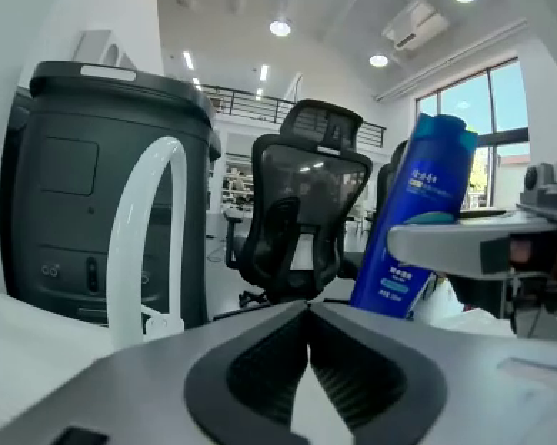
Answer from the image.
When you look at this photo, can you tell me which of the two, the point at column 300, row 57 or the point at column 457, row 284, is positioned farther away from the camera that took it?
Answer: the point at column 300, row 57
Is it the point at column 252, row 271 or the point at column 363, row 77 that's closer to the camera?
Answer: the point at column 252, row 271
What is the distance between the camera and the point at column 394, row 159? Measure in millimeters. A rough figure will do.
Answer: 924 millimetres
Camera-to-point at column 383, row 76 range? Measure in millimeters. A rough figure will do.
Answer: 5009 millimetres
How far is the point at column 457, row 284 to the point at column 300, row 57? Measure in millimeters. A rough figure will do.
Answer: 6289 millimetres
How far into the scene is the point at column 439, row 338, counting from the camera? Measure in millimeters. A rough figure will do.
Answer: 60 millimetres
